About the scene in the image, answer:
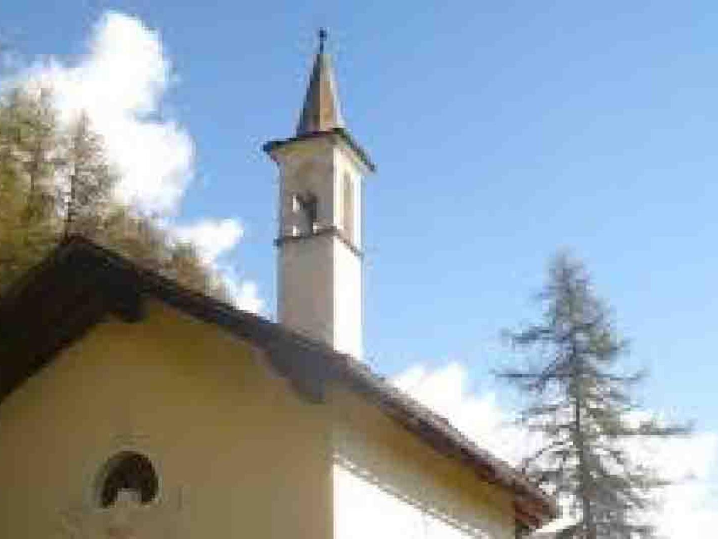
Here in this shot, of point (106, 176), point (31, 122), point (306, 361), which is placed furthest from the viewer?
point (106, 176)

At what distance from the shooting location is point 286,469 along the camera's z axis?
459 inches

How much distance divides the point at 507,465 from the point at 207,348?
381cm

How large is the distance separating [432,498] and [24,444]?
441cm

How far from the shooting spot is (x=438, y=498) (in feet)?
43.9

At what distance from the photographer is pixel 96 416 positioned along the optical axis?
12941 millimetres

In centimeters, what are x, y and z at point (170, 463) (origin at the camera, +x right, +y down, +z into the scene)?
(-187, 192, 1224)

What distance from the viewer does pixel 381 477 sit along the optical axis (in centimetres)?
1227

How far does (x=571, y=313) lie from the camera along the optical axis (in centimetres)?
2764

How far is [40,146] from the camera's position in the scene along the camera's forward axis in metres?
30.2

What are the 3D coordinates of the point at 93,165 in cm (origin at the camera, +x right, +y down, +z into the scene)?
(-670, -263, 3126)

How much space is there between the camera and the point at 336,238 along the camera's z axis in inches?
630

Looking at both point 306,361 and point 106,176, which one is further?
point 106,176

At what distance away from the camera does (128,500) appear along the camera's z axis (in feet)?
40.6

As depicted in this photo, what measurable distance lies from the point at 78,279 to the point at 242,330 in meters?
2.31

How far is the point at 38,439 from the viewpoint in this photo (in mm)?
13211

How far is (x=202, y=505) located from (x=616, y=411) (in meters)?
16.4

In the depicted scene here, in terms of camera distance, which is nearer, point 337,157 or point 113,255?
point 113,255

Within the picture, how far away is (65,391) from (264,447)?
269 centimetres

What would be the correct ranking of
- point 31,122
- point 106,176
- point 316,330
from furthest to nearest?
point 106,176, point 31,122, point 316,330

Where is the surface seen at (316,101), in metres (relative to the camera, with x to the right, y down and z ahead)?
(-0.62, -2.43, 17.93)

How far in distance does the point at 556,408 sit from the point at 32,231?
40.9 ft

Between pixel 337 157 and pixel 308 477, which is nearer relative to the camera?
pixel 308 477
